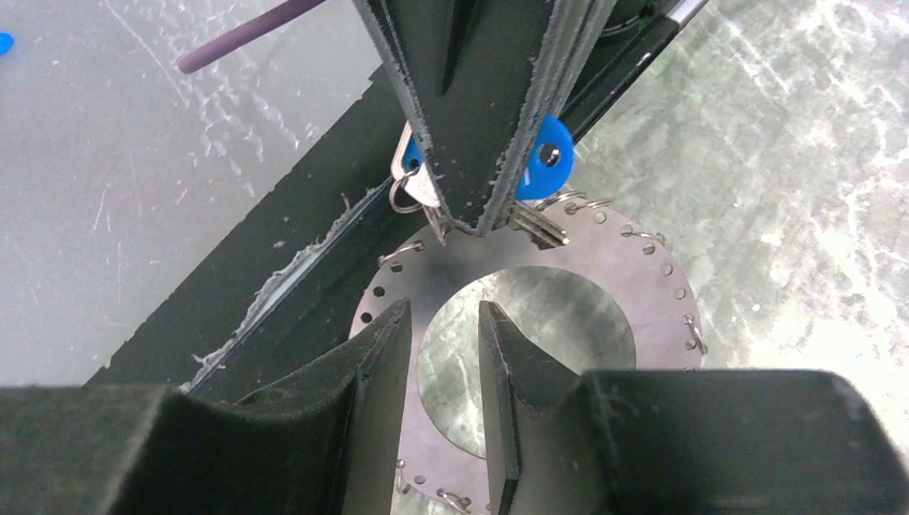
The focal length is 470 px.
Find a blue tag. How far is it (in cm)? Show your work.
Pixel: (544, 177)
Edges: (537, 199), (565, 126)
Span in pixels = √((565 − 537)² + (199 − 126)²) = 78 px
Actual span ≈ 1.9 cm
Distance = focal length × actual span / span in pixels = 470 × 1.9 / 78 = 11.4 cm
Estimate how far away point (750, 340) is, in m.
0.207
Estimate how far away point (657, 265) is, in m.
0.177
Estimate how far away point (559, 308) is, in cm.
22.9
